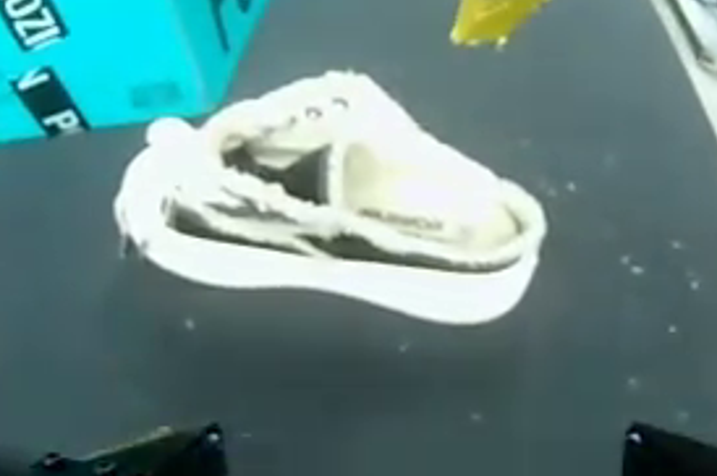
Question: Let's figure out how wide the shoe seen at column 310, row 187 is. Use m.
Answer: 0.115 m.

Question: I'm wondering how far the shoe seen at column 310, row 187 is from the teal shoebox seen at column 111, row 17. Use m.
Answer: 0.219 m.

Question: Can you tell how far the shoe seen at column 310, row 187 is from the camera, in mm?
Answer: 306 mm.

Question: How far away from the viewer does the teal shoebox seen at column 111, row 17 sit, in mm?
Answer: 334 mm.

